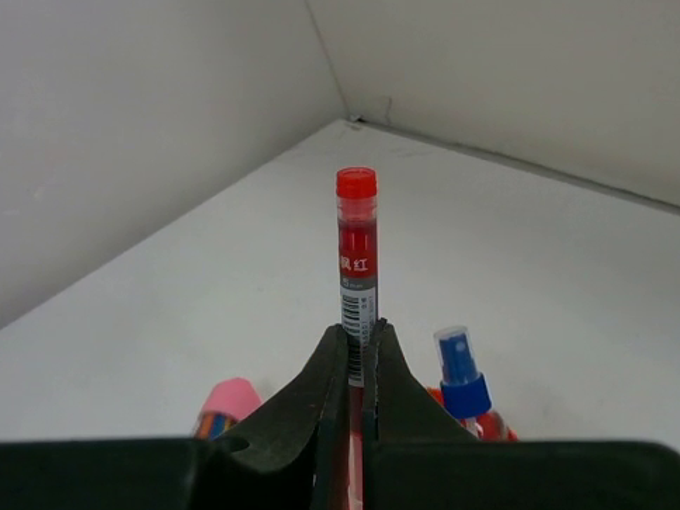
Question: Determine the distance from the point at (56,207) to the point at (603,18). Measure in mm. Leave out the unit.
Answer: 657

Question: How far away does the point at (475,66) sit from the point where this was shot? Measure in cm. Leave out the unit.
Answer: 61.6

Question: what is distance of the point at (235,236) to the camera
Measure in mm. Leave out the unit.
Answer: 687

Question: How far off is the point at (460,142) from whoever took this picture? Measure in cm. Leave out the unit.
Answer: 71.7

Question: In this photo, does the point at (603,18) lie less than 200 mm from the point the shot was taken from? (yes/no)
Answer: no

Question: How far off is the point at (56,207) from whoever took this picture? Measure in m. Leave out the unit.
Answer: 0.729

